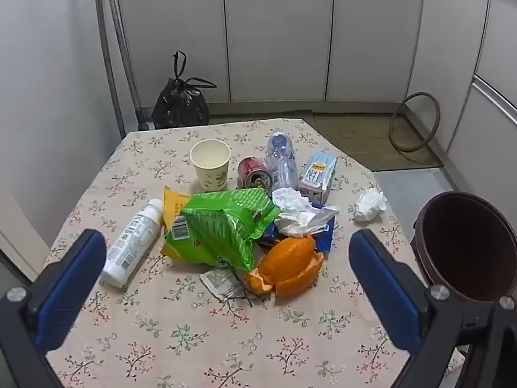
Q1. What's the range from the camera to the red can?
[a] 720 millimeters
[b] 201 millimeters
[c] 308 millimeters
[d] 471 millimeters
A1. d

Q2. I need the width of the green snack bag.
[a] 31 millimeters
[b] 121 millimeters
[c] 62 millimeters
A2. b

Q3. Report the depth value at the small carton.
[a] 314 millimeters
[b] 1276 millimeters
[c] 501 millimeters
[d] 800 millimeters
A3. c

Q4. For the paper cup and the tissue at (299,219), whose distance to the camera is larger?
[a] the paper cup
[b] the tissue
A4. a

